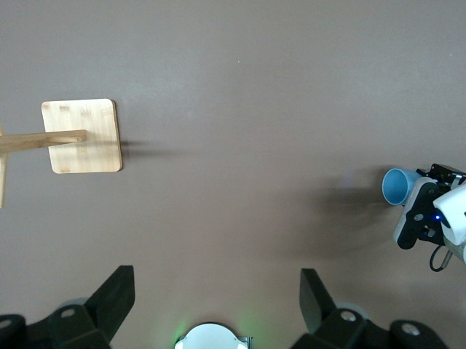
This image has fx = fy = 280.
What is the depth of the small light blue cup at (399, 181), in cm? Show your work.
Real size ≈ 7.8 cm
Edges: (387, 201), (407, 169)
Size in the image = √((407 − 387)² + (201 − 169)²) = 38 px
Depth = focal length × real size / size in the image = 280 × 7.8 / 38 = 57.5 cm
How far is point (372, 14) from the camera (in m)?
0.561
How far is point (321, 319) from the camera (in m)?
0.114
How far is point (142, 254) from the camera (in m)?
0.689
